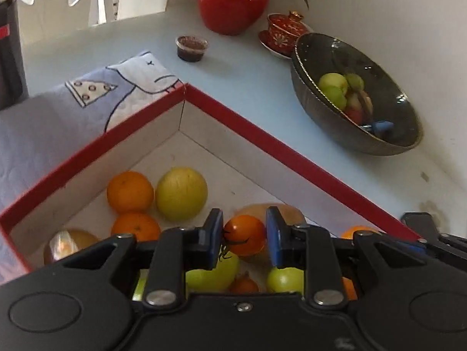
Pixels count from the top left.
Does the small sauce cup surpass 7 centimetres in width? (Y/N)
Answer:
N
What's the depth of the small sauce cup in this frame (centimeters)?
Answer:
45.6
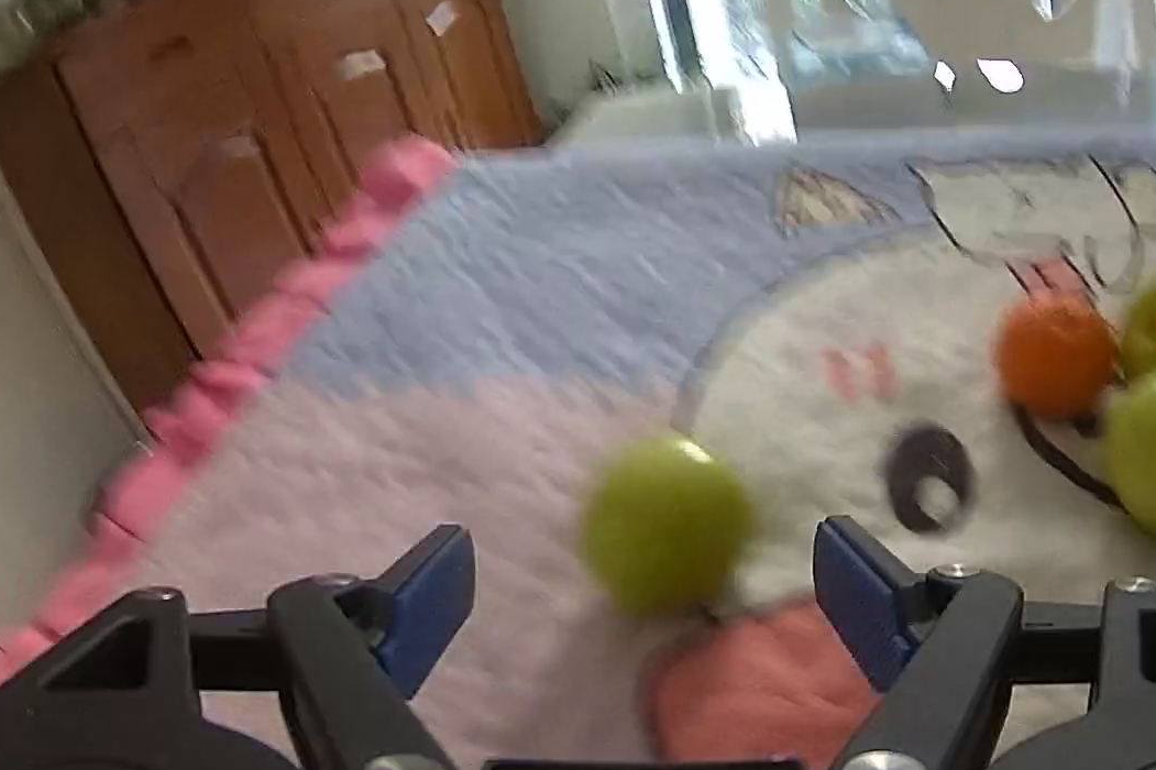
Does the lone green fruit surpass 2 centimetres in width? (Y/N)
Answer:
Y
What's the depth of the lone green fruit in this frame (centimeters)?
Answer:
20.3
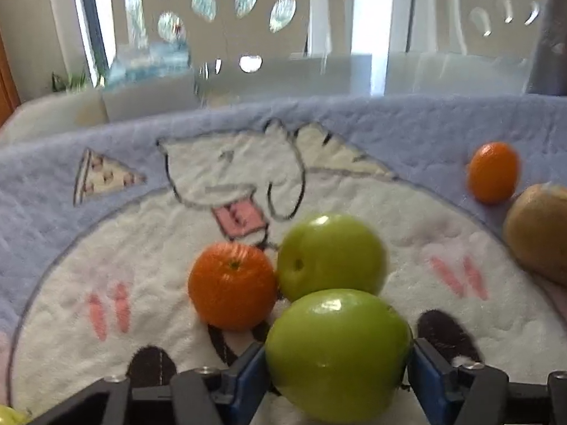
Does the mandarin surpass 2.3 centimetres in width? (Y/N)
Answer:
Y
What's the depth of the mandarin in this frame (centimeters)?
Answer:
17.5
